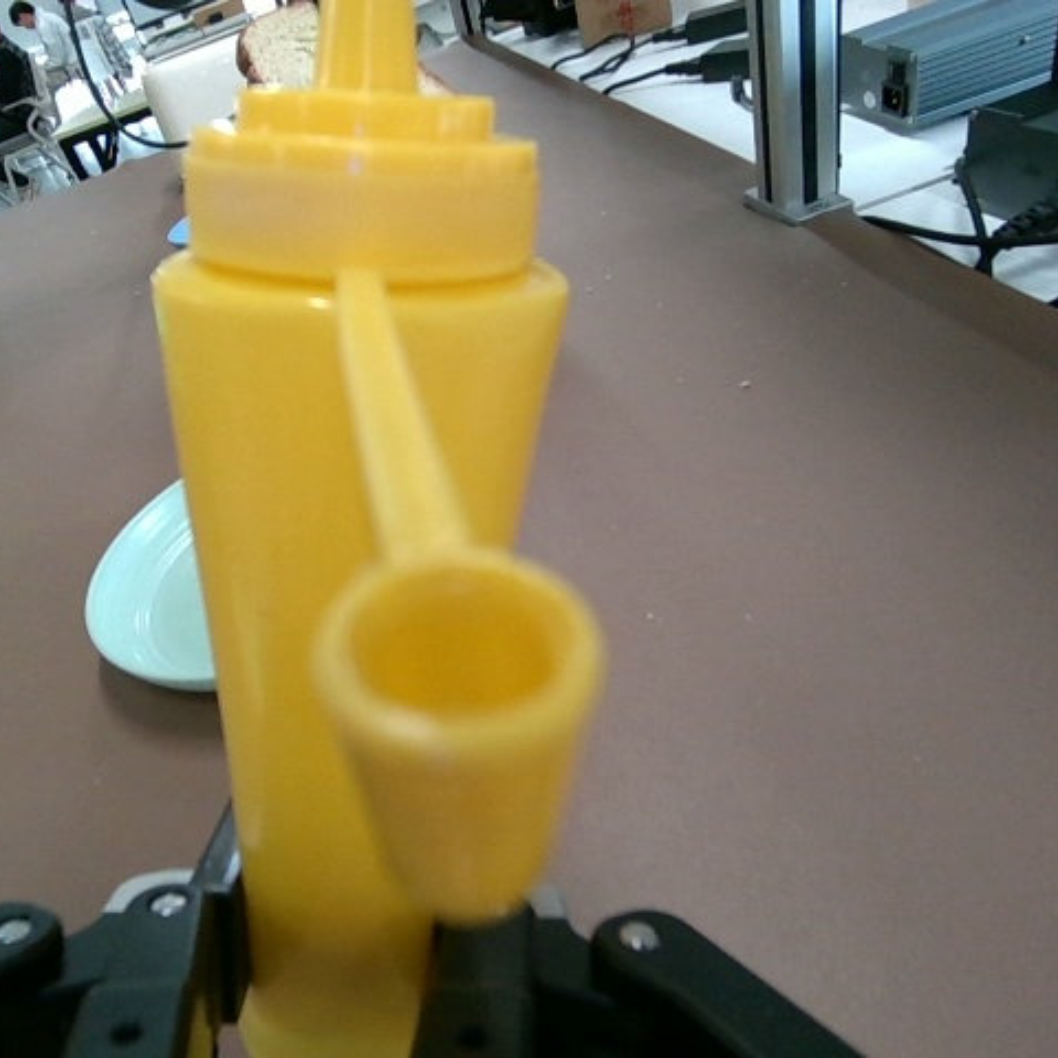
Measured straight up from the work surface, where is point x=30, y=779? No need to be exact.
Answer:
0 in
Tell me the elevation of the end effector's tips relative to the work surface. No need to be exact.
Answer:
5 in
